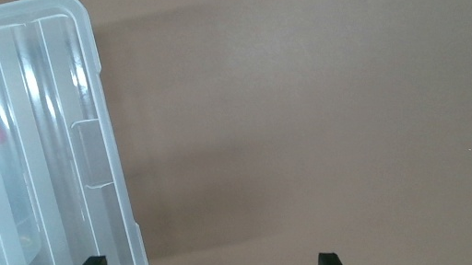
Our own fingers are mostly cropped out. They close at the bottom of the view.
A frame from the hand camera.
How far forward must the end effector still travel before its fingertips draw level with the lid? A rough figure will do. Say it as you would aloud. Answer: Two hundred ninety-six millimetres.
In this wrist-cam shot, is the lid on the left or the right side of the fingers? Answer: Left.
